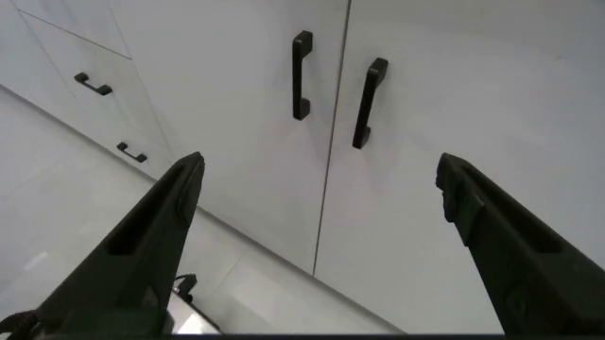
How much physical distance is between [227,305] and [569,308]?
0.842m

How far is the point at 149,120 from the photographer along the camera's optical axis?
664 millimetres

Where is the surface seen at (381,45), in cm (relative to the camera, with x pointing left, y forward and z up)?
(-7.2, 26.4, 10.7)

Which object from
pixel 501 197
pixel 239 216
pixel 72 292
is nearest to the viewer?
pixel 72 292

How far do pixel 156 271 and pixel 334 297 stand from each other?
2.604 ft

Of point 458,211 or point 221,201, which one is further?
point 221,201

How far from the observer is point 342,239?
532mm

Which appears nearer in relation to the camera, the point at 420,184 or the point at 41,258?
the point at 420,184

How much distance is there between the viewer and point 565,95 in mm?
211

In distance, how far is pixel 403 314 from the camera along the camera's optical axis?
23.89 inches

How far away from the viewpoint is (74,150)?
3.681 ft

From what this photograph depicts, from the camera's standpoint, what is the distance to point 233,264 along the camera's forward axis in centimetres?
86.1

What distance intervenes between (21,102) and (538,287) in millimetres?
1742

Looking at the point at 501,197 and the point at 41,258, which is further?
the point at 41,258

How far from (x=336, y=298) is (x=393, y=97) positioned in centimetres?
64.8

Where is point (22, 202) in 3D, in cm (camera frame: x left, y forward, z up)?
(89.6, 100.0, -10.5)

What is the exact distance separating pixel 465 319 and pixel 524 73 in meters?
0.413

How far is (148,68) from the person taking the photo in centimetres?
51.4

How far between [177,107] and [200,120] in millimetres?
57

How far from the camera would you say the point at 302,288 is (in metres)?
0.818

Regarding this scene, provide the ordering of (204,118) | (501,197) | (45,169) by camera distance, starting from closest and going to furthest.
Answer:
(501,197) → (204,118) → (45,169)

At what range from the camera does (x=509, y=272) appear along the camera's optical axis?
3.13 inches

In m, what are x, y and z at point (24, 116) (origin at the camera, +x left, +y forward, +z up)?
(1.098, 1.232, 0.216)
